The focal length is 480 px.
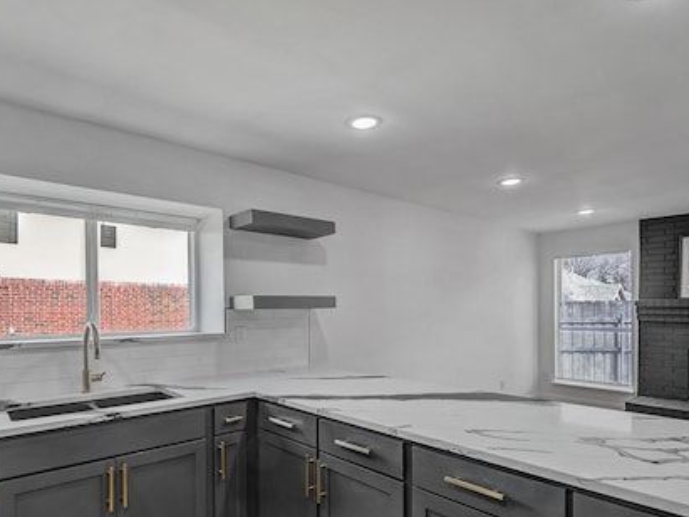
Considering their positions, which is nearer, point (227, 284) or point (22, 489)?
point (22, 489)

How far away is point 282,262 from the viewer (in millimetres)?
3707

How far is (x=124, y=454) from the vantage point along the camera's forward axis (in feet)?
6.61

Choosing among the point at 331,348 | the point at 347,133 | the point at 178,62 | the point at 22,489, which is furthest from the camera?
the point at 331,348

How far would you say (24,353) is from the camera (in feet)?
7.61

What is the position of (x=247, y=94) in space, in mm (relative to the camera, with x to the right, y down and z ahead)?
(-496, -796, 2459)

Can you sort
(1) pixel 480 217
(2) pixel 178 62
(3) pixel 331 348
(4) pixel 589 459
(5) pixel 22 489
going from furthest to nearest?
(1) pixel 480 217, (3) pixel 331 348, (2) pixel 178 62, (5) pixel 22 489, (4) pixel 589 459

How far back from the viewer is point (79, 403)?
7.51ft

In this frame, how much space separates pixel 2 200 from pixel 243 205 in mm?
1479

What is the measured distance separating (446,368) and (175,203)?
11.5 ft

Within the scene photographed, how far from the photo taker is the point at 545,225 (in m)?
6.48

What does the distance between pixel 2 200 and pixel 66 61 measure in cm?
96

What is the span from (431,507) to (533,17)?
5.95 feet

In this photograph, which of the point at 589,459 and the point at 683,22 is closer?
the point at 589,459

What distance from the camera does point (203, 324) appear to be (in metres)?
3.24

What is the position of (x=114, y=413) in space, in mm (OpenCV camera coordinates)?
(-1036, 698, 2002)

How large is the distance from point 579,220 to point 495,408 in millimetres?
4715

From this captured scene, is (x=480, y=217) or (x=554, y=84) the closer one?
(x=554, y=84)

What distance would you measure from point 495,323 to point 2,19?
5.58 meters

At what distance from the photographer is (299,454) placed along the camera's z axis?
2.24 m

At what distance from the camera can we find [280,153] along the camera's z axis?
3348 mm

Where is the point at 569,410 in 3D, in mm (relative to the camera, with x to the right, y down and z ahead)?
(939, 652, 2059)

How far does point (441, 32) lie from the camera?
2.01 metres
